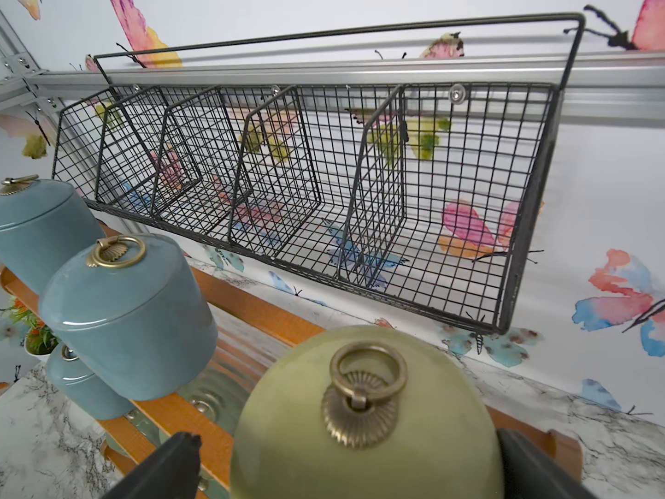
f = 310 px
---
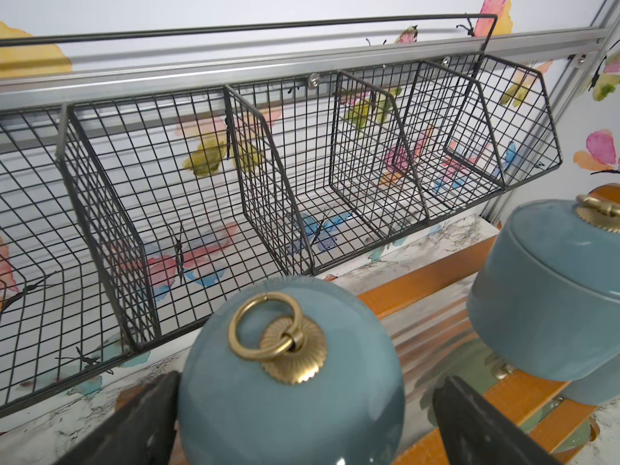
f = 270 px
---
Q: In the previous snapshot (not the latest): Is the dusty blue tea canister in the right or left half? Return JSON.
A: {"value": "left"}
